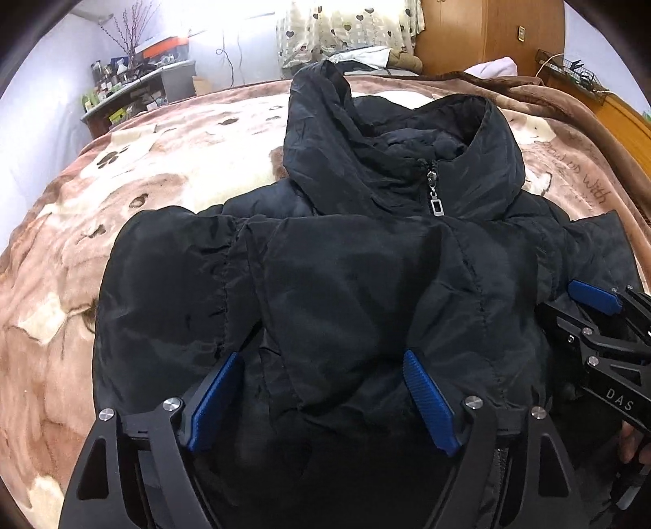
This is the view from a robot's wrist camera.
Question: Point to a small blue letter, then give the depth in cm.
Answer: small blue letter not found

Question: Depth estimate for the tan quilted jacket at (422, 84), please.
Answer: tan quilted jacket not found

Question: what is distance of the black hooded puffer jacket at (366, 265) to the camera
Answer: roughly 10.6 cm

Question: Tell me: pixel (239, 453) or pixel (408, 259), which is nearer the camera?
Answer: pixel (239, 453)

